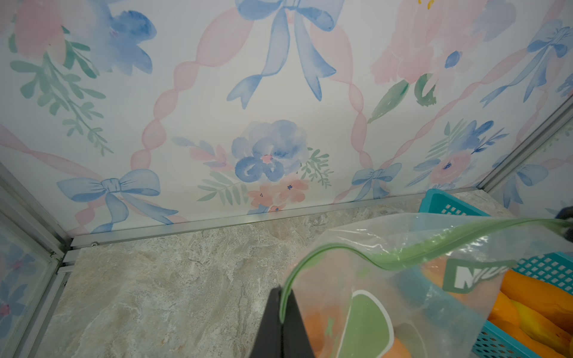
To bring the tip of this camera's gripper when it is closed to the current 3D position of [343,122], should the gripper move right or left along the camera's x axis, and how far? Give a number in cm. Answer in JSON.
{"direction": "right", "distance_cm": 11.8}

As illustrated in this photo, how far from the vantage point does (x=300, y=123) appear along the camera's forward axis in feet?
1.191

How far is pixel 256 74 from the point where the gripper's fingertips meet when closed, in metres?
0.279

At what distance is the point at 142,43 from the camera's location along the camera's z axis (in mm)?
233

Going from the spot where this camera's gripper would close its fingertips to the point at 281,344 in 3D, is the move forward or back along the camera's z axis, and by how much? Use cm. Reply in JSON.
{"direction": "back", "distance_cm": 3.1}

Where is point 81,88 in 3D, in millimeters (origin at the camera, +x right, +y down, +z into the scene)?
(-246, -108, 245)

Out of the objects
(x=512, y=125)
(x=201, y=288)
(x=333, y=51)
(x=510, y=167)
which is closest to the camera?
(x=333, y=51)

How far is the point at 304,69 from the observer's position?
0.996 feet

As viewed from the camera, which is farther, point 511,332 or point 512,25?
point 512,25

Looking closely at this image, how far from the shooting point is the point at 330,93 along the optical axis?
0.341 meters

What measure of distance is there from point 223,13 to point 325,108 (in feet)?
0.656

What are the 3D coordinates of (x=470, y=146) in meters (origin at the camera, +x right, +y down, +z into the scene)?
(0.528, -0.095, 0.561)

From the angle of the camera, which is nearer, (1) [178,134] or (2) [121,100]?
(2) [121,100]

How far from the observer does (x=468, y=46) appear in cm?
35.7

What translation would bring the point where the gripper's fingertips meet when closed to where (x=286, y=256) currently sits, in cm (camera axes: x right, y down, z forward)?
(0.9, 9.0, 31.2)

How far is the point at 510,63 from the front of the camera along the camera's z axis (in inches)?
16.02

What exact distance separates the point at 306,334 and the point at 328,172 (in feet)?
1.384

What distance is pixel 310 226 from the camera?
1.528ft

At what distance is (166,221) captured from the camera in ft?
1.394

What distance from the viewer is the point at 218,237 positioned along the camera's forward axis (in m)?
0.411

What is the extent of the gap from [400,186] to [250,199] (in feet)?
1.472

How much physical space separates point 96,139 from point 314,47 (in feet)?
1.102

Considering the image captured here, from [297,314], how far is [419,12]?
41.3 cm

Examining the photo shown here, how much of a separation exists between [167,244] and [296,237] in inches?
10.12

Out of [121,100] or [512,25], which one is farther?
[512,25]

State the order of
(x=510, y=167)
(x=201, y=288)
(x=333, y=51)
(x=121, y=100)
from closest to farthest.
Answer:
(x=121, y=100) → (x=333, y=51) → (x=201, y=288) → (x=510, y=167)

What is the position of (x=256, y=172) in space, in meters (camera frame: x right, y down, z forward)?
(-0.053, -0.019, 0.408)
